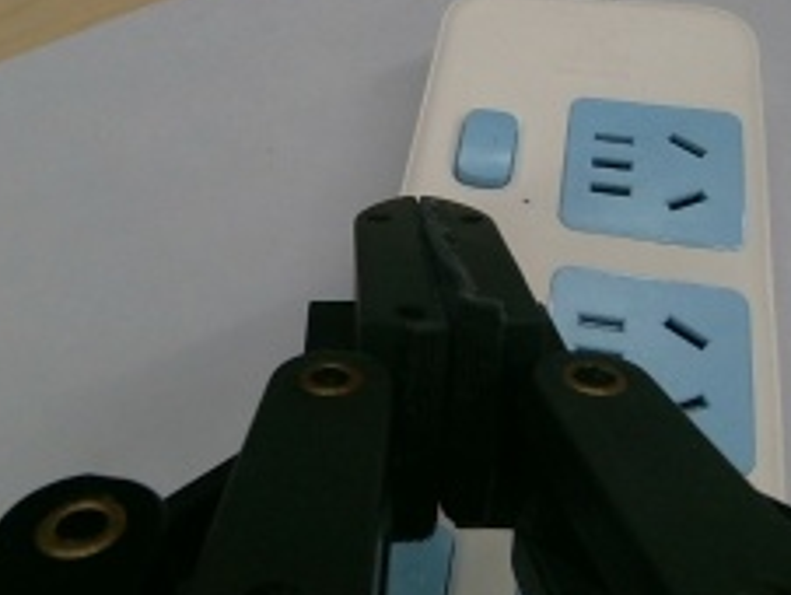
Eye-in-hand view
Prompt: the blue switch how wide
Measure in mm.
Response: 12 mm.

Prompt: please estimate depth for the power strip
[A] 247 mm
[B] 410 mm
[C] 149 mm
Response: C

